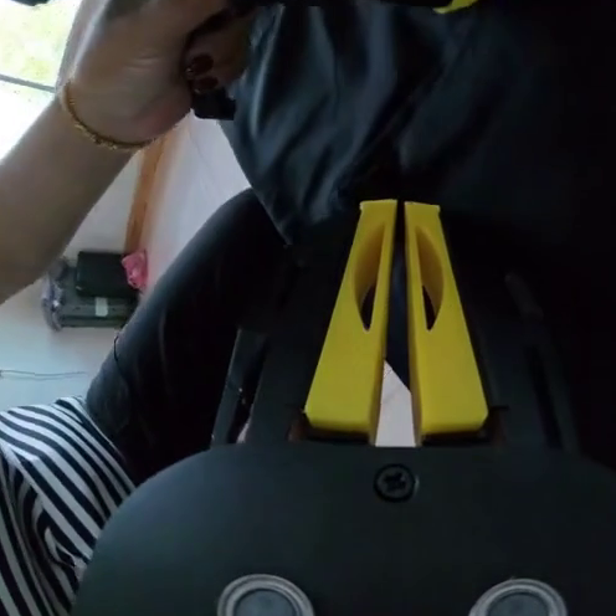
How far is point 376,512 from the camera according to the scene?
0.05 m

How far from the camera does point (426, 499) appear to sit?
4.9 centimetres

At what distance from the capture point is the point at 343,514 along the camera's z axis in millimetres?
50

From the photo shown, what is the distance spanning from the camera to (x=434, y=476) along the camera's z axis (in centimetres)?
5.1

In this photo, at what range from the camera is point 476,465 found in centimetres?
5.0

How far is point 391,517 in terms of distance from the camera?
48 millimetres
